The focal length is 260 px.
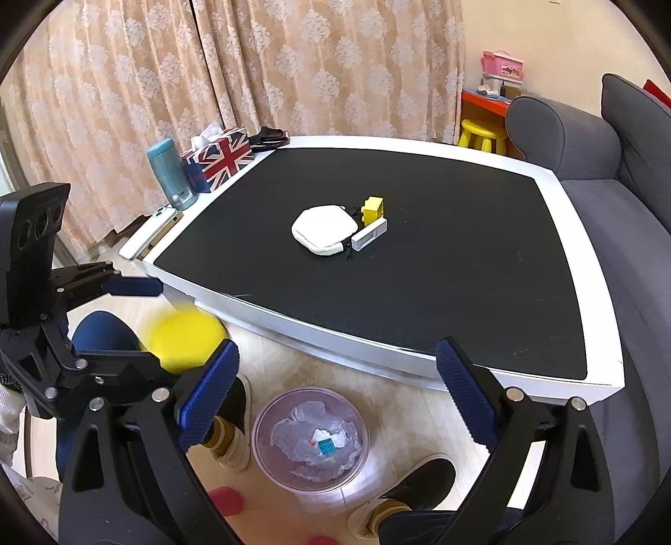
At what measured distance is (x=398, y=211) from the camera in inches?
14.60

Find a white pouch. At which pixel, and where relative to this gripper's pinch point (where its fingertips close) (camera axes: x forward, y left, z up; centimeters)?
[325,228], offset (20.3, 1.5, 9.2)

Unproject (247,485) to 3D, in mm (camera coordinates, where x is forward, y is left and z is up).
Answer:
(464, 228, -552)

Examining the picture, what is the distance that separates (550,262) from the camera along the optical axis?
0.872ft

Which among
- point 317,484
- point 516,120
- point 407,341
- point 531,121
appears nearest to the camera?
point 407,341

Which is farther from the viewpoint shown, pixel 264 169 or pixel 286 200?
pixel 264 169

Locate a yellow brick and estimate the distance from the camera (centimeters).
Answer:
(373, 209), 32.9 centimeters

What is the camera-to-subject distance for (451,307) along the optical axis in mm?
251

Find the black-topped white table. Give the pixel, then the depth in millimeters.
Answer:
(420, 360), 226 millimeters

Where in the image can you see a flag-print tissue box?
(219, 156)

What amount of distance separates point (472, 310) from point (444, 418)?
0.46m

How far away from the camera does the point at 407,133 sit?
4.186 feet

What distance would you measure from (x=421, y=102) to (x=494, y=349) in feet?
4.54

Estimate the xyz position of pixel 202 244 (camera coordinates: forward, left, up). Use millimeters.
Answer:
(384, 219, 45)

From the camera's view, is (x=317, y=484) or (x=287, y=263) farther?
(x=317, y=484)

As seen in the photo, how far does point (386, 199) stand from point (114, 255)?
69.03 inches

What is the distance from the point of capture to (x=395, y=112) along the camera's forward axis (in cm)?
116.6

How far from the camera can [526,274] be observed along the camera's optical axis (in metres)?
0.26

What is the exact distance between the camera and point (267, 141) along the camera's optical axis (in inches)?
24.37

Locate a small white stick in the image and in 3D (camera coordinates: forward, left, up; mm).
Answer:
[368, 234], at (321, -42, 46)

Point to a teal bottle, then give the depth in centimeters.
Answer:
[170,174], 42.3 centimeters

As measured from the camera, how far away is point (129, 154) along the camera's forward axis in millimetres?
939

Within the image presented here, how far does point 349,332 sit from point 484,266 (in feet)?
0.61
